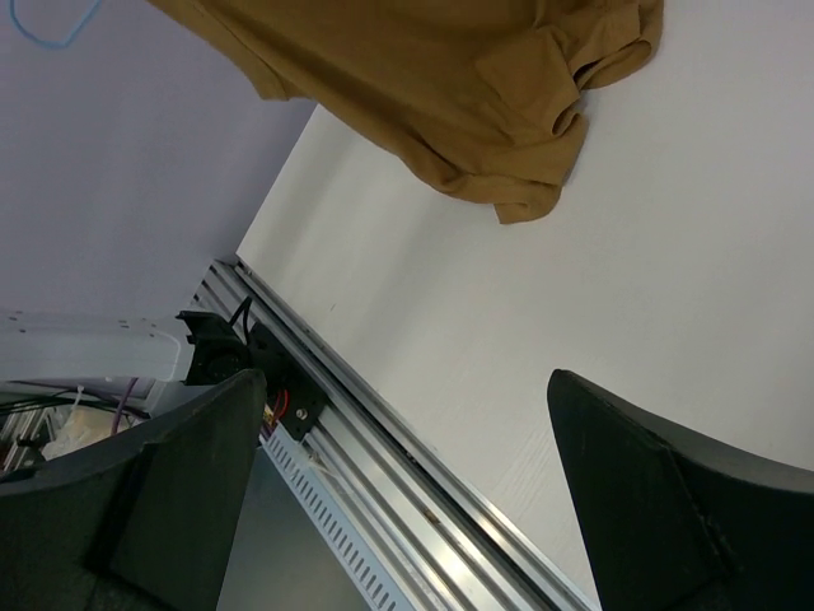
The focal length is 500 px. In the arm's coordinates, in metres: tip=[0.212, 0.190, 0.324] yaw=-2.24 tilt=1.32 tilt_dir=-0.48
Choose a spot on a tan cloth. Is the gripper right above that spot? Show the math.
Tan cloth: pixel (464, 88)
Going straight down, the gripper lands at: (652, 457)
Error right in the picture ≈ -0.094 m
Error up in the picture ≈ 0.362 m
Picture right, in the arm's axes = (cos(yaw), sin(yaw)) = (cos(-2.24), sin(-2.24)) = (-0.620, -0.784)
Picture up, in the arm's axes = (-sin(yaw), cos(yaw)) = (0.784, -0.620)
Move = error right · picture right + error up · picture up = -0.094 · (-0.620, -0.784) + 0.362 · (0.784, -0.620) = (0.342, -0.151) m
New position = tip + move = (0.212, 0.190) + (0.342, -0.151) = (0.554, 0.039) m
Distance to move = √(0.342² + (-0.151)²) = 0.374 m
Lined up (within 0.02 m)? 0.374 ≥ 0.02, so no
